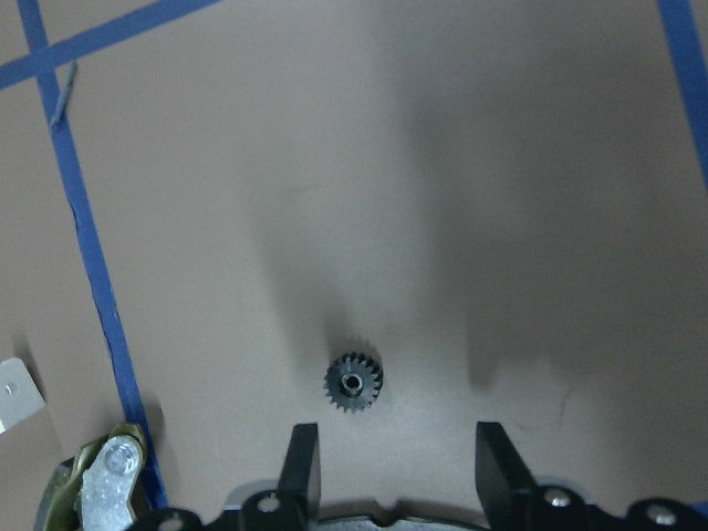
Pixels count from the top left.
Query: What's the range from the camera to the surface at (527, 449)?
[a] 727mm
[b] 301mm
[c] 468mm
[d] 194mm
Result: d
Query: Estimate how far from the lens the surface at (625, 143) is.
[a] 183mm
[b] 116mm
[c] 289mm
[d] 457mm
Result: a
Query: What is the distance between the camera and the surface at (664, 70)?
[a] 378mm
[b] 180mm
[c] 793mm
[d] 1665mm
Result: b
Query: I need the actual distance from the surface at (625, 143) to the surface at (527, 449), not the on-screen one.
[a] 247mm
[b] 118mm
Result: b
